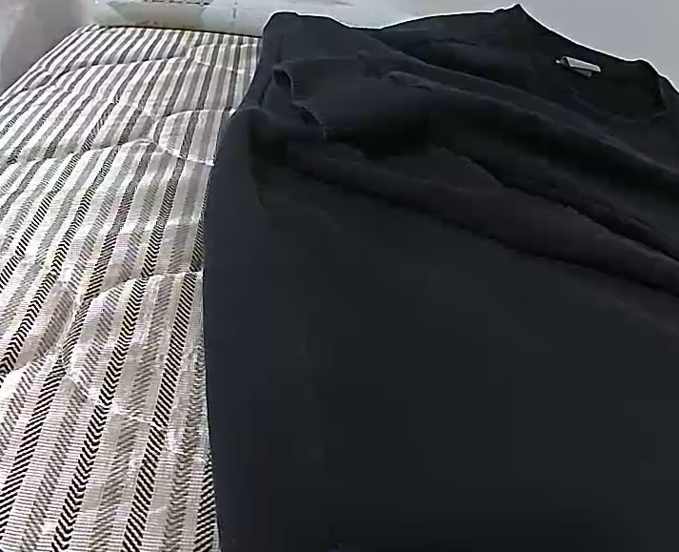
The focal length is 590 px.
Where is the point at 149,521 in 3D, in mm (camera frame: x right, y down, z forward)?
(-41, 54, 117)

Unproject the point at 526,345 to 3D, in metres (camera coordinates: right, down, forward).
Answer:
(0.063, 0.020, 0.188)

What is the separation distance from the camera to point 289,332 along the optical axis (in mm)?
164

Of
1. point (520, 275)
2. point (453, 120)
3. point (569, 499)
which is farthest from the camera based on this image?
point (453, 120)

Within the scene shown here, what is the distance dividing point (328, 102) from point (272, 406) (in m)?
0.165

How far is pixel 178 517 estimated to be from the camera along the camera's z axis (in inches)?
4.71

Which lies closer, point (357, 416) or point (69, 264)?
point (357, 416)

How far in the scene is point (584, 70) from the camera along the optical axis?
1.592 ft

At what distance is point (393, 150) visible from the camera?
25.8 centimetres

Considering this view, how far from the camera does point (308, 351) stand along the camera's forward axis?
0.529 feet

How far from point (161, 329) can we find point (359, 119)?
13.6 centimetres

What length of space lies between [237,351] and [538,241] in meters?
0.148

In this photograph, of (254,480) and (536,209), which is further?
(536,209)

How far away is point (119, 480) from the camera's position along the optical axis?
0.124 meters

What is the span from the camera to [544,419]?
16.5 centimetres

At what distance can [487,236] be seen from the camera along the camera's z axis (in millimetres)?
239

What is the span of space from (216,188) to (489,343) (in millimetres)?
108

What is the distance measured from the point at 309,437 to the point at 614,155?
0.249 metres

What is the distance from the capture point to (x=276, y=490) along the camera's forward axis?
12.5 centimetres

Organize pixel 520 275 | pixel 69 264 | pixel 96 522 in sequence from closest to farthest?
pixel 96 522, pixel 69 264, pixel 520 275

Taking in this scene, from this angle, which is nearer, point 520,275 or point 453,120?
point 520,275

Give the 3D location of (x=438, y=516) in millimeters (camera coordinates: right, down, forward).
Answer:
(26, 55, 132)

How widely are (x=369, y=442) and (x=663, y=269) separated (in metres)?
0.191
